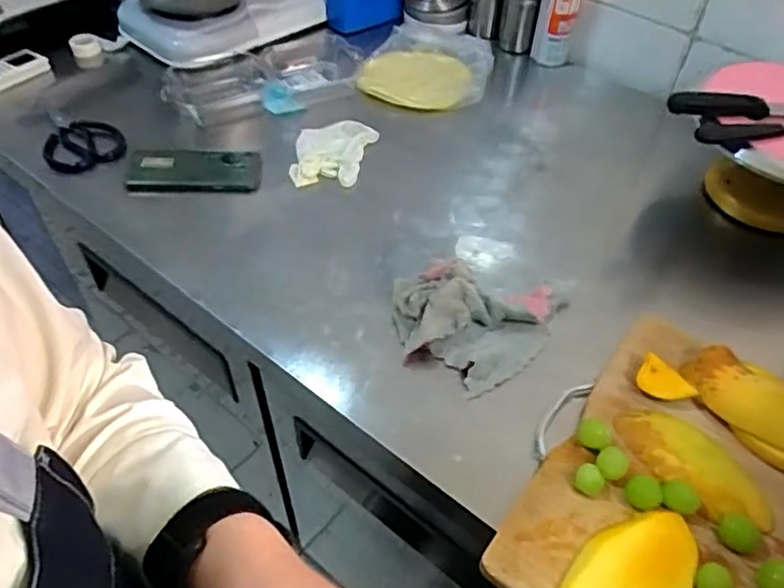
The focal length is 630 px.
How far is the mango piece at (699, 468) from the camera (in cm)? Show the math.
Endpoints: (619, 414), (771, 531)
Actual span ≈ 17.5 cm
Apparent span = √((771 - 619)² + (531 - 414)²) = 192 px
Depth = focal length × actual span / apparent span = 630 × 17.5 / 192 = 57.4 cm
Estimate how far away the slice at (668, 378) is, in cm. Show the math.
Endpoints: (643, 358), (694, 397)
Actual span ≈ 6.4 cm
Apparent span = √((694 - 643)² + (397 - 358)²) = 64 px
Depth = focal length × actual span / apparent span = 630 × 6.4 / 64 = 63.0 cm
